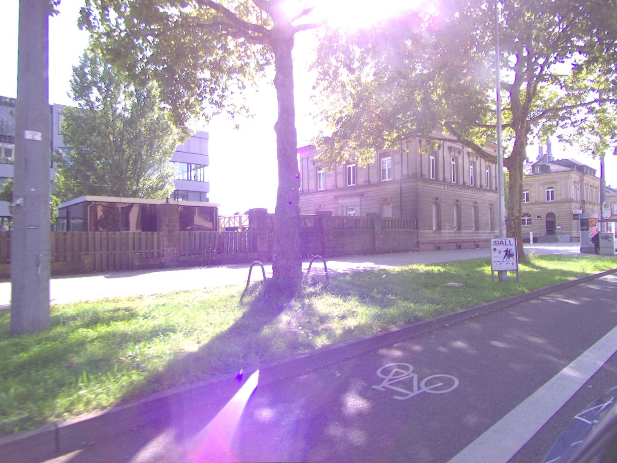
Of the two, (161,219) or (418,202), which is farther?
(418,202)

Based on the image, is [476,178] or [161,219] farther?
[476,178]

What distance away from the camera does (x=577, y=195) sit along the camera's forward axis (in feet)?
198

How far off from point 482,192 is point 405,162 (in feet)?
35.6

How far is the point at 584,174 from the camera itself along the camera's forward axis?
2459 inches

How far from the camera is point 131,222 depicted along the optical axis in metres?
15.5

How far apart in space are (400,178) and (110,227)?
21155 mm

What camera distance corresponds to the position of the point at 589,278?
41.2 feet

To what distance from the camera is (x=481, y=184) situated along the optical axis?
1433 inches

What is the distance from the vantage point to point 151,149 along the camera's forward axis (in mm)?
25366

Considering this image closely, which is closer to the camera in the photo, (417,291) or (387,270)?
(417,291)

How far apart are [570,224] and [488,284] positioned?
59.6 meters

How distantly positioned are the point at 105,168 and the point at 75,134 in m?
3.13

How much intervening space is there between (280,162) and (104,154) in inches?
840

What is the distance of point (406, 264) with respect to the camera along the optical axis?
1687cm

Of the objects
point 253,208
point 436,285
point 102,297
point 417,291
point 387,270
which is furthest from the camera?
point 253,208

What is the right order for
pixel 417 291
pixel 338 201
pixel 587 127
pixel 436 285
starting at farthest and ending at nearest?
1. pixel 338 201
2. pixel 587 127
3. pixel 436 285
4. pixel 417 291

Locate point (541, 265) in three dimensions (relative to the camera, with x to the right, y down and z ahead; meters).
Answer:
(9.45, 1.32, 16.41)

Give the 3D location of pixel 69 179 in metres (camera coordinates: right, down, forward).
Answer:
(-15.58, -3.24, 23.80)

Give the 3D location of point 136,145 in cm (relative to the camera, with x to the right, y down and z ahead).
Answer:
(-1115, -533, 2392)

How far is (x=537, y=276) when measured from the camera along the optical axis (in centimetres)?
1205

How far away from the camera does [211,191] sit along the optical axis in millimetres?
51384

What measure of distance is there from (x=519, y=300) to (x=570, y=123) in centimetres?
1950
